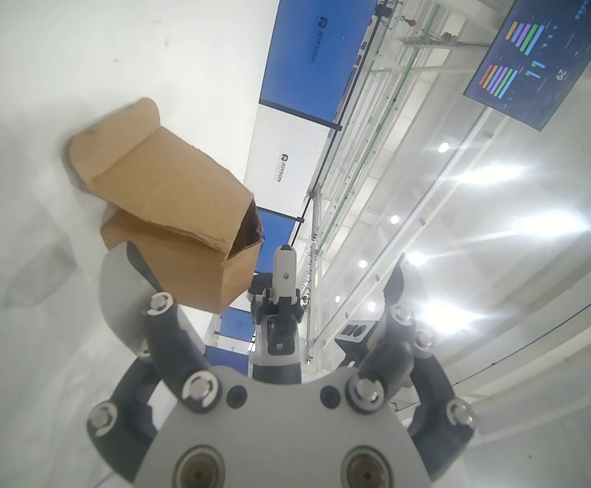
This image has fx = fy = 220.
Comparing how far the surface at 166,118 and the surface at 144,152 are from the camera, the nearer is the surface at 144,152.
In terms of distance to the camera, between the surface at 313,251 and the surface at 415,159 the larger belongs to the surface at 313,251.
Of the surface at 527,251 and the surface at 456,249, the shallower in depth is the surface at 527,251.
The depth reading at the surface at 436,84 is 14.2 ft.
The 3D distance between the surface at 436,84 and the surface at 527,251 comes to 12.0 ft.
